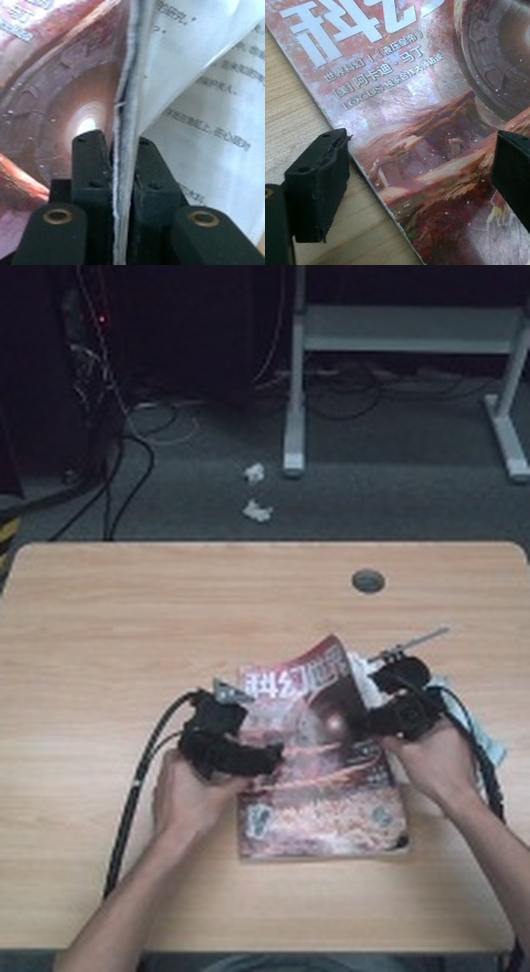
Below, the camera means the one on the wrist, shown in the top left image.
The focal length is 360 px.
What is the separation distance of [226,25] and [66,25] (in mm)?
67

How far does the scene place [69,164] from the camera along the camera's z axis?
0.14m

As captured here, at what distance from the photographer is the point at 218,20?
129 mm

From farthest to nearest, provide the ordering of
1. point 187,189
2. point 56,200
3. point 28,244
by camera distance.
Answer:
point 187,189 > point 56,200 > point 28,244

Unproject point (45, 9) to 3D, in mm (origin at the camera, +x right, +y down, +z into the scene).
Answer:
(-41, -57, 163)

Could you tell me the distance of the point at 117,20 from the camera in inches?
5.95

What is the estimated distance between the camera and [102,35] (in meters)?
0.15

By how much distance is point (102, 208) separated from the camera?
0.255ft

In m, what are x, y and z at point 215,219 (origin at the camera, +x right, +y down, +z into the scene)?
(0.017, 0.018, 0.075)

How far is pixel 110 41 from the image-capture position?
0.488ft

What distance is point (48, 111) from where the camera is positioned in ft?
0.47

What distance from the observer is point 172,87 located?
0.12m

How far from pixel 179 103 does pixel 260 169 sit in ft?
0.13

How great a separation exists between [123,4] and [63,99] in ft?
0.16

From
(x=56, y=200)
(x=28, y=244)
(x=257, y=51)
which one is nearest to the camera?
(x=28, y=244)

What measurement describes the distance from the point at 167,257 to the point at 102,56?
3.70 inches

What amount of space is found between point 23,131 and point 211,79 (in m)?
0.08

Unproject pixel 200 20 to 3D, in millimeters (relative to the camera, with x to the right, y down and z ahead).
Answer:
(22, -38, 126)

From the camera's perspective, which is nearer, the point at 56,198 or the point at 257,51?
the point at 56,198

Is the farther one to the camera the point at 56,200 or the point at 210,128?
the point at 210,128

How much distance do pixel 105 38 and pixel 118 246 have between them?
0.310 ft

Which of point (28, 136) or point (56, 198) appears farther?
point (28, 136)

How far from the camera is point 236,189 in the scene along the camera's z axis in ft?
0.41
